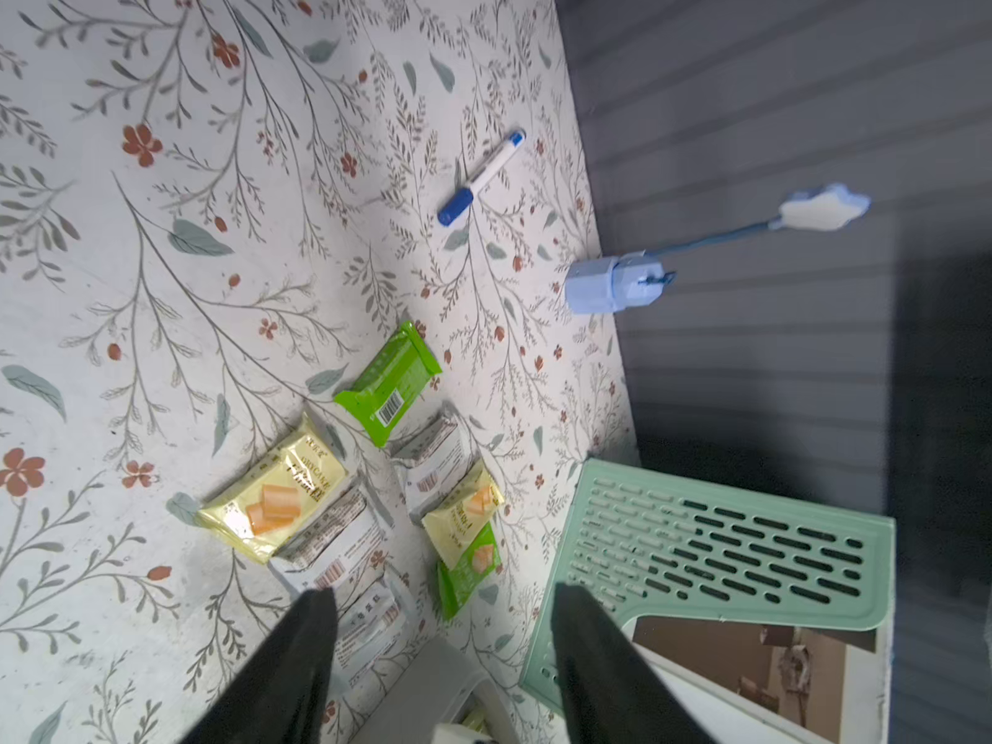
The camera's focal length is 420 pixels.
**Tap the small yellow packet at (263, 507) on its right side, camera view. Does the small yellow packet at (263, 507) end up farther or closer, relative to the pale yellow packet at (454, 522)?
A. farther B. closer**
A

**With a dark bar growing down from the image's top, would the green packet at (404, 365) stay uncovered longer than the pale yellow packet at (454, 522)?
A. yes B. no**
B

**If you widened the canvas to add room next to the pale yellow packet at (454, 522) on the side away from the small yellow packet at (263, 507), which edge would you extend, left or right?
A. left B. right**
B

